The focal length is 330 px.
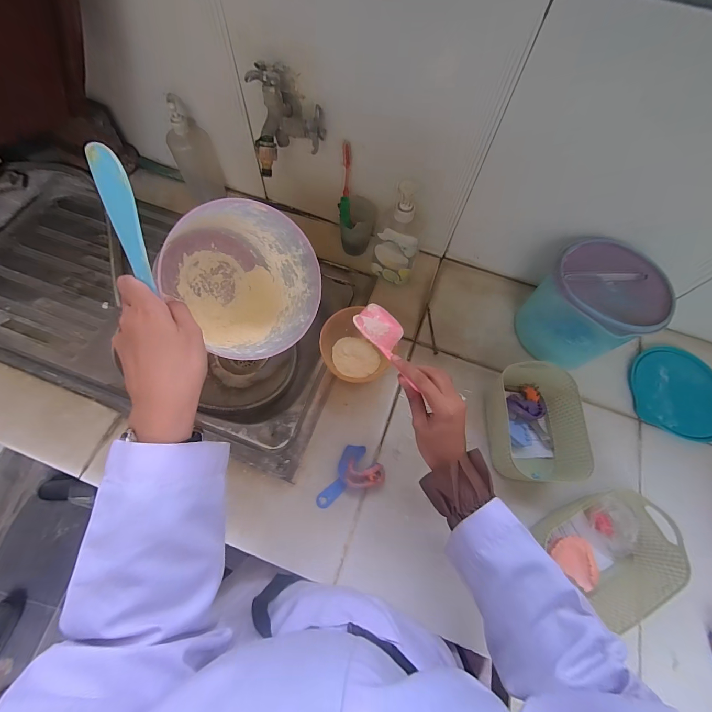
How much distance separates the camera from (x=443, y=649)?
392mm

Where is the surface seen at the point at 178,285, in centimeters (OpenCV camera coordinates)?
(-23.4, -9.3, 43.0)

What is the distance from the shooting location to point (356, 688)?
199 mm

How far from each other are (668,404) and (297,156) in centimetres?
79.7

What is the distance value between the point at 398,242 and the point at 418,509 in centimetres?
41.9

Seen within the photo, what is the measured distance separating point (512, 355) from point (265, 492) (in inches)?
18.44

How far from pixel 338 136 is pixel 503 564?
0.64 meters

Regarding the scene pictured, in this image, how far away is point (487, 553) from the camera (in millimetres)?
332

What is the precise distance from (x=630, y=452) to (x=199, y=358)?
2.156 feet

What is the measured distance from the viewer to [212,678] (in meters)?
0.21

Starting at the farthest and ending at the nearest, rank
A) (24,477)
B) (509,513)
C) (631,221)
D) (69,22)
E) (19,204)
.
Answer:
1. (24,477)
2. (19,204)
3. (631,221)
4. (69,22)
5. (509,513)

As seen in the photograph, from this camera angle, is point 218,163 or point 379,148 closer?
point 379,148

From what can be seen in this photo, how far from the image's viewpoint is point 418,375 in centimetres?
36.7

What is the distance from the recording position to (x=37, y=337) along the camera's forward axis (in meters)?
0.56

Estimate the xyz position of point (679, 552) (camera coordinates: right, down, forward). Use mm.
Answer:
(404, 245, 408)

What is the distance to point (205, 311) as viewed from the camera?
45.6 cm

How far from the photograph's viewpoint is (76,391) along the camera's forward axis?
1.767 ft

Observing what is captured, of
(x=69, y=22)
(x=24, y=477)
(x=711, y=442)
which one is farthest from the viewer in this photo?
(x=24, y=477)

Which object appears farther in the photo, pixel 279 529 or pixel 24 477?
pixel 24 477

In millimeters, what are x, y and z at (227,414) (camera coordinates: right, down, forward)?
(-228, 104, 583)

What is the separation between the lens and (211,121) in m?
0.61

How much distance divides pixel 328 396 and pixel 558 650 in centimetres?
39.4
